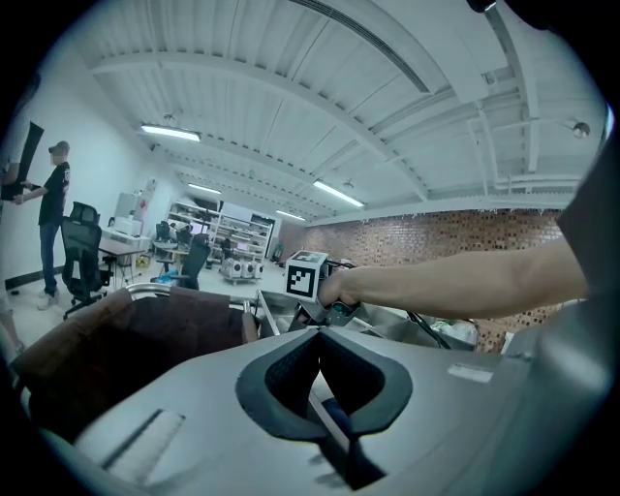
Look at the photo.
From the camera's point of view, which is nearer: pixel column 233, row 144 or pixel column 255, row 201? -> pixel column 233, row 144
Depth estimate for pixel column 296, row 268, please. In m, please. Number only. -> 0.25
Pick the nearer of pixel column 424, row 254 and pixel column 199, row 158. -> pixel column 424, row 254
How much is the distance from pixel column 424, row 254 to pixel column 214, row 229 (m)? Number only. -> 5.40
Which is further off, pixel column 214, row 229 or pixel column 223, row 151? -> pixel column 214, row 229
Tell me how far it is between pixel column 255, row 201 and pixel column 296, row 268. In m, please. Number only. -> 4.66
